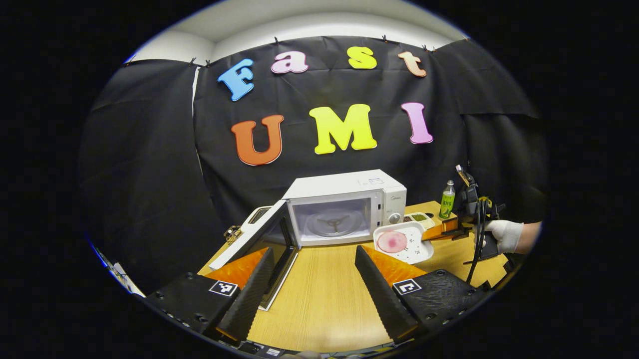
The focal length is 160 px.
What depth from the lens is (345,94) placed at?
791mm

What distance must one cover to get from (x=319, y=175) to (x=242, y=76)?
0.89 m

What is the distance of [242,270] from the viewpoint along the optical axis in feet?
0.31

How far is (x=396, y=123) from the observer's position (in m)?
0.79

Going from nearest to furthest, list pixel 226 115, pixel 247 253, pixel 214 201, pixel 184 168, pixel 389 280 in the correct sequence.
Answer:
1. pixel 389 280
2. pixel 247 253
3. pixel 184 168
4. pixel 226 115
5. pixel 214 201

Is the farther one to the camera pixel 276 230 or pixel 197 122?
pixel 197 122

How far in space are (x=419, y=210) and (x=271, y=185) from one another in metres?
0.84

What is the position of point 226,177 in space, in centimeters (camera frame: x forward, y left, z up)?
(83.9, 54.2, 3.3)

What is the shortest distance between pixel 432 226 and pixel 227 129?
120.3cm

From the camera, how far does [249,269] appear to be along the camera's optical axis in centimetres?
9.9

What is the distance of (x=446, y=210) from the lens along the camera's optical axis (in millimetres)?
542

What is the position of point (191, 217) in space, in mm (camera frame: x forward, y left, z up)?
(699, 734, -233)

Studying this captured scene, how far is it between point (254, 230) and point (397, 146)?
0.85m

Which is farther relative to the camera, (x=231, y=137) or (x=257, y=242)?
(x=231, y=137)

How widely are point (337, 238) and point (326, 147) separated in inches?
21.62

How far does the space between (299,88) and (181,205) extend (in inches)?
40.32

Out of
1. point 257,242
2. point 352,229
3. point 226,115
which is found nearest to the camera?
point 257,242

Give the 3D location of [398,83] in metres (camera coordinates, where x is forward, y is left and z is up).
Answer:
(0.715, -0.502, 0.706)

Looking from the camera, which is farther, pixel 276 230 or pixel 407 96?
pixel 407 96

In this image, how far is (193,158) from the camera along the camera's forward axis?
729mm

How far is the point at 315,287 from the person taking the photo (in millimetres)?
382

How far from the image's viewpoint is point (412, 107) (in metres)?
0.75

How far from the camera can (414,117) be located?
0.76m
